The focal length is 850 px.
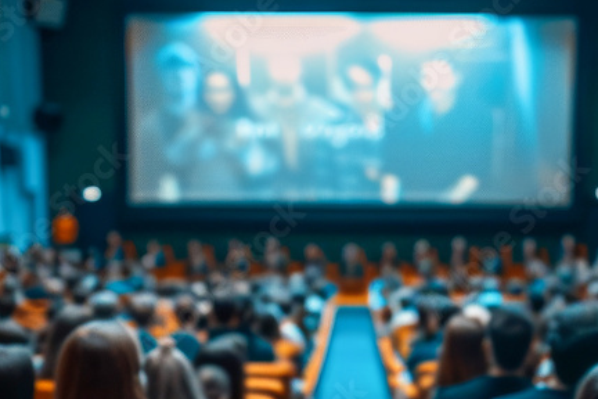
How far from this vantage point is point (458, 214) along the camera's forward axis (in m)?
16.6

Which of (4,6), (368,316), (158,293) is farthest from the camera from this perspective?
(4,6)

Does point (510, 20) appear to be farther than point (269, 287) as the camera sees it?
Yes

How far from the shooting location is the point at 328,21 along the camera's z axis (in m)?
16.5

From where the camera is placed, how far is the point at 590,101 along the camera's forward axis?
55.5 feet

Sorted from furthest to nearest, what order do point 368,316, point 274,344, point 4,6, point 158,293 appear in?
point 4,6 → point 368,316 → point 158,293 → point 274,344

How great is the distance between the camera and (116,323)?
2.16 m

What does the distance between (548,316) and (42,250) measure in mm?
9180

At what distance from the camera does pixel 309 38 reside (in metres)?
16.5

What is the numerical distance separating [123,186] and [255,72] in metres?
3.51

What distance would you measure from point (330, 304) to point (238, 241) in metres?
3.80

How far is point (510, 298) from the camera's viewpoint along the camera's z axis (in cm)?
853

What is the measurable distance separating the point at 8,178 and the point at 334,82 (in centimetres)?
614

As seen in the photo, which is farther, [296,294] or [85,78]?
[85,78]

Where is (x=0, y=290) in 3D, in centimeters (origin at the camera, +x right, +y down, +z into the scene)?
(-275, 85, 798)

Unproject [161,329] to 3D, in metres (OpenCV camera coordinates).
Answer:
(-1.05, 0.99, 6.47)

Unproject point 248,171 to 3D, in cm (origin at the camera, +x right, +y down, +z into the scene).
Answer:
(-96, -53, 1662)

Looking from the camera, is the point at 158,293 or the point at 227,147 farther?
the point at 227,147

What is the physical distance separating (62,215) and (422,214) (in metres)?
7.17

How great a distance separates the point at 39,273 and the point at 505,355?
790cm

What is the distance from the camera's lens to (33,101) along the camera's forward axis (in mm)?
16884

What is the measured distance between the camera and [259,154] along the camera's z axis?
16.6 metres

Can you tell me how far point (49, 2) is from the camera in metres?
16.5
